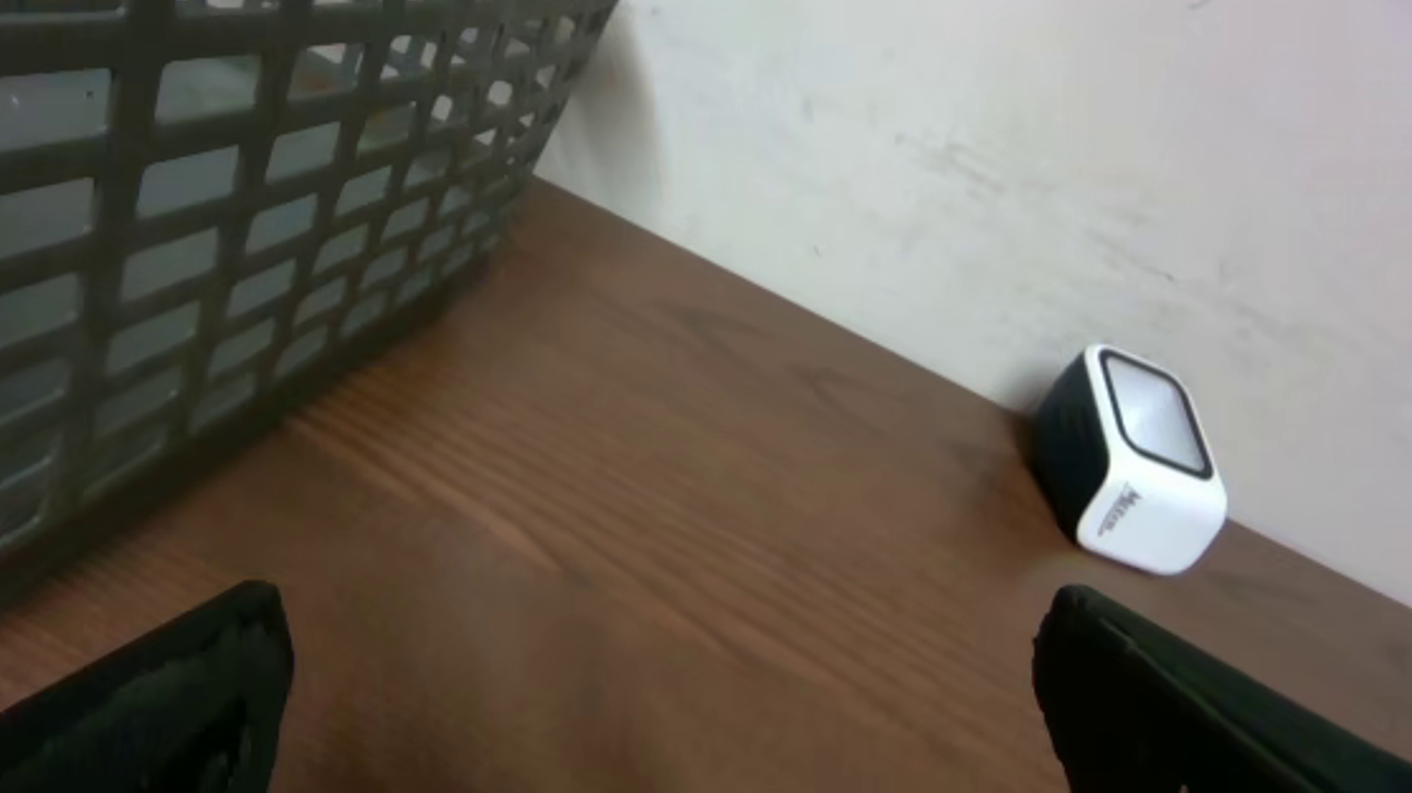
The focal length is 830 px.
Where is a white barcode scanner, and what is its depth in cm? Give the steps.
Position in the image: (1126, 475)
Opposite edges: (1082, 355), (1164, 573)
Span in the image = √((1164 - 1082)² + (573 - 355)²) = 233 px
Actual span ≈ 14.2 cm
Distance = focal length × actual span / span in the image = 830 × 14.2 / 233 = 50.6 cm
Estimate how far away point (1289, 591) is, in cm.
56.9
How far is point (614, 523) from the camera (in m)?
0.360
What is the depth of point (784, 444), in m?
0.466
